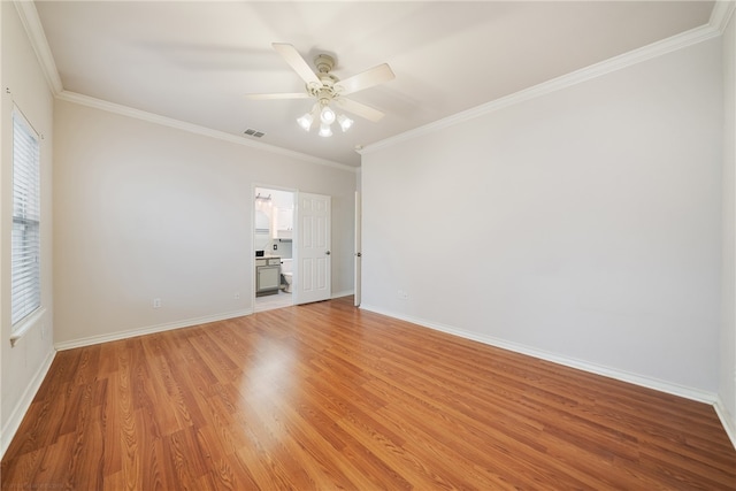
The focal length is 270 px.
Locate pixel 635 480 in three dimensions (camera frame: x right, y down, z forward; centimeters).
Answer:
(142, 125, 143)

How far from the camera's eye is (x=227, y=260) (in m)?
4.25

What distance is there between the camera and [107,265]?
10.7ft

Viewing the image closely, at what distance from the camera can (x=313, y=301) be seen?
536 cm

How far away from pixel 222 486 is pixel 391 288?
333cm

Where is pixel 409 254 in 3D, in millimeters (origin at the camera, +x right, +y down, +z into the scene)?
(651, 143, 4168)

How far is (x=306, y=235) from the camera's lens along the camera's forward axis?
5.24 metres

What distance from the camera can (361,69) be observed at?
2.55 m

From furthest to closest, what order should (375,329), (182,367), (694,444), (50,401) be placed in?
1. (375,329)
2. (182,367)
3. (50,401)
4. (694,444)

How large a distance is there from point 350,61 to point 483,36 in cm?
112

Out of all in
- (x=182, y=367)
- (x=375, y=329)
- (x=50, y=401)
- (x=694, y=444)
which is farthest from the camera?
(x=375, y=329)

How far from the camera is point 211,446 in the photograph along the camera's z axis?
5.36ft

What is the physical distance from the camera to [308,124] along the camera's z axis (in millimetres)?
2586

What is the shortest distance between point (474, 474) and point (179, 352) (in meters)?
3.06

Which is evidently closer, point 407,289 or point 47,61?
point 47,61

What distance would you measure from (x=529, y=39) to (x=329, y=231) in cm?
429

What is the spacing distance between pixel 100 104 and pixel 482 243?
486 cm

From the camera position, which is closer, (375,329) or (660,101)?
(660,101)

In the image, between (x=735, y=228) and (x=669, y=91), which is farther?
(x=669, y=91)

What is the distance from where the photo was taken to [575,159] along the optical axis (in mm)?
2643

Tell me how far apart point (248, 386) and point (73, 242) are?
275 centimetres

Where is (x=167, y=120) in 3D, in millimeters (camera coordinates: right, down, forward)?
(-2714, -1695, 3635)

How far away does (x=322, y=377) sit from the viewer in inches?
96.6
